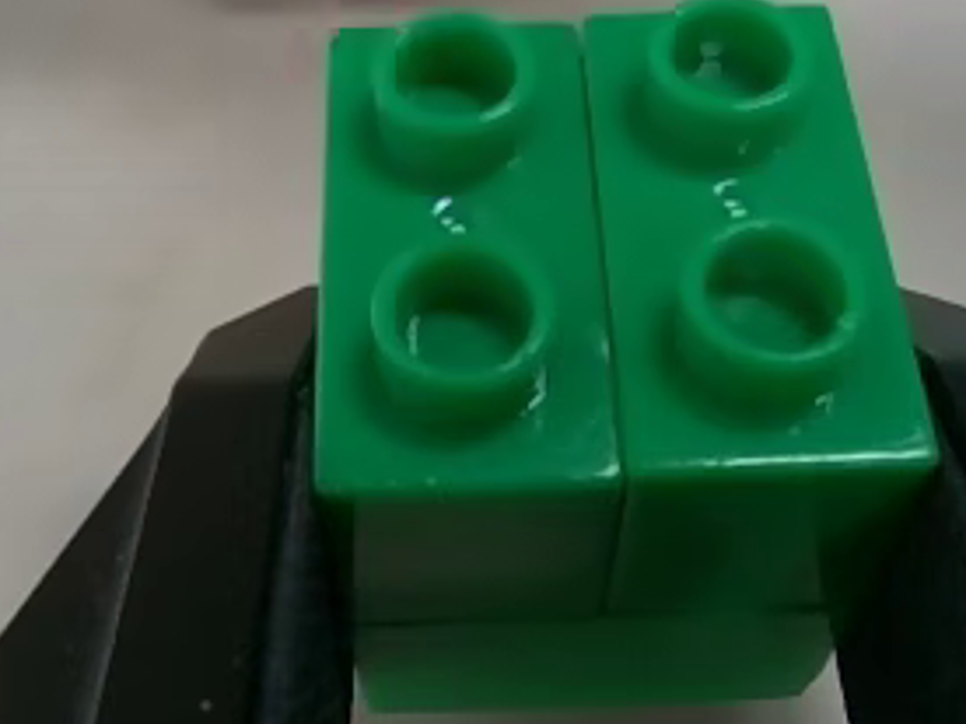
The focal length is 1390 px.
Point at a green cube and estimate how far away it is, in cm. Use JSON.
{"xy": [631, 316], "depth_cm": 7.7}
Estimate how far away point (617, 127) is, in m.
0.084
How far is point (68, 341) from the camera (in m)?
0.125
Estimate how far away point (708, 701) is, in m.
0.087
